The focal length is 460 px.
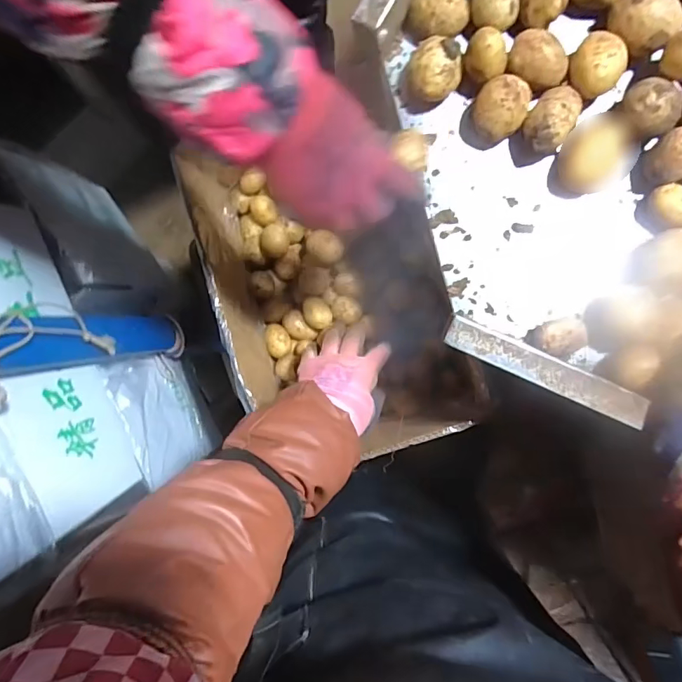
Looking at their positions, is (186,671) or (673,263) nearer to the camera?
(186,671)

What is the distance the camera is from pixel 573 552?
114.6 centimetres

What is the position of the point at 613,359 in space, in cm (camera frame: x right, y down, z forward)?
(24.2, 1.7, 41.2)

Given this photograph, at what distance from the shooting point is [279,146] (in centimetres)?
30.4

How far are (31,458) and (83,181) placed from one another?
0.537m

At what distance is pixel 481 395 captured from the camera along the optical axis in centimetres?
52.2

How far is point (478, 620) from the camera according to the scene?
1.109 ft

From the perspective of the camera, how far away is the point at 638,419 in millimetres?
369

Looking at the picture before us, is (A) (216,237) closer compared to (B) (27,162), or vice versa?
(A) (216,237)

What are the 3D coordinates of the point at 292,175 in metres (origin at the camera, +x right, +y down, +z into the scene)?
(-0.034, -0.114, 0.321)

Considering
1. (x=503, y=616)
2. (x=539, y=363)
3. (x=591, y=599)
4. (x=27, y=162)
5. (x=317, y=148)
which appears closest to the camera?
(x=317, y=148)

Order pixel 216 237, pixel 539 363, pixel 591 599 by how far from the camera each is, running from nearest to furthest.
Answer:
pixel 539 363
pixel 216 237
pixel 591 599

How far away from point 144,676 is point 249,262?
1.725 feet

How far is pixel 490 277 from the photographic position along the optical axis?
0.430 meters

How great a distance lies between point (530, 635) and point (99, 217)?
82.3cm

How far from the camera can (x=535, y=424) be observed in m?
1.230

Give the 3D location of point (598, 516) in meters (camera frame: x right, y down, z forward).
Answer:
(0.621, 0.423, 1.117)

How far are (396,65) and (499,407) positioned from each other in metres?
1.026

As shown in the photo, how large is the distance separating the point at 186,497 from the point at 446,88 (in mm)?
389

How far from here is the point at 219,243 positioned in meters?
0.584

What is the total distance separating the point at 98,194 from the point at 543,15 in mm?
773

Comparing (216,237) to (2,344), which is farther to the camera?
(216,237)

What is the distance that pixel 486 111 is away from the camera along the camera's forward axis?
1.294 feet
